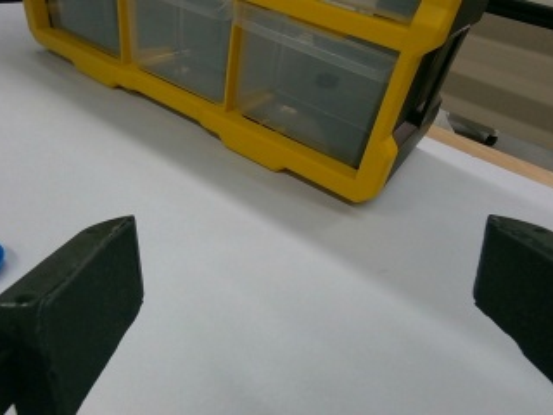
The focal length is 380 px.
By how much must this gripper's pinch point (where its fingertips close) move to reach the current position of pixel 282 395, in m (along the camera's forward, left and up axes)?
(0.043, 0.006, -0.071)

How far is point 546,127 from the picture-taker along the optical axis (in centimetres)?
116.1

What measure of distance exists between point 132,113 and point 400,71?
22.4cm

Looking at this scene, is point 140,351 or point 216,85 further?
point 216,85

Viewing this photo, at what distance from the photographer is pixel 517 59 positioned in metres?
1.117

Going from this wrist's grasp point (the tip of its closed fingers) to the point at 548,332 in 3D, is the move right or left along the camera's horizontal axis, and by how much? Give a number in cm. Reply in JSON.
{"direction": "right", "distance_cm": 4.4}

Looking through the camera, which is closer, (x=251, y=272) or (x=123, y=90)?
(x=251, y=272)

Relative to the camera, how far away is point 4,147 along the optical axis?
10.01 inches

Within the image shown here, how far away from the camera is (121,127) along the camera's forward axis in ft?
0.990

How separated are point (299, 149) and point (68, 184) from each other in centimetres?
15.5

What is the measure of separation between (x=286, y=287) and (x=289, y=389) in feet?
0.179

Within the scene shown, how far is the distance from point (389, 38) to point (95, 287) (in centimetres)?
19.7

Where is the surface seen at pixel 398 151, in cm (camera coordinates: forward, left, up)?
(24.7, -8.0, 3.7)

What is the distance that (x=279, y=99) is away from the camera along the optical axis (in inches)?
10.83

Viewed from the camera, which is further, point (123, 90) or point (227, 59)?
point (123, 90)

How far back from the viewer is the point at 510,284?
81mm

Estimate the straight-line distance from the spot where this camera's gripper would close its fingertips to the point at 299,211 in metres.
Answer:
0.141

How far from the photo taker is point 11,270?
0.591 feet

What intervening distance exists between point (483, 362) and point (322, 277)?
8.9cm

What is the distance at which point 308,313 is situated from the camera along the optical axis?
0.189 meters

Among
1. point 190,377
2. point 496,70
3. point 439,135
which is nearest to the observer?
point 190,377

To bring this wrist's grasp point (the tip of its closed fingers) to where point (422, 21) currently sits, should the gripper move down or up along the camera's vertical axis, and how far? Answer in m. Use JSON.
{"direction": "up", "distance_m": 0.102}

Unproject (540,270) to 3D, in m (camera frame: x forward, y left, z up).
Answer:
(0.073, -0.052, -0.012)

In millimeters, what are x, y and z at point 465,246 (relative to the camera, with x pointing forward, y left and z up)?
(254, -128, -26)

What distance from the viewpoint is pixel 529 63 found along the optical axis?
1.106m

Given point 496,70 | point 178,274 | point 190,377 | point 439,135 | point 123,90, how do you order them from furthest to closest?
point 496,70
point 439,135
point 123,90
point 178,274
point 190,377

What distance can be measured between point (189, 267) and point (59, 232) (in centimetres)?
7.4
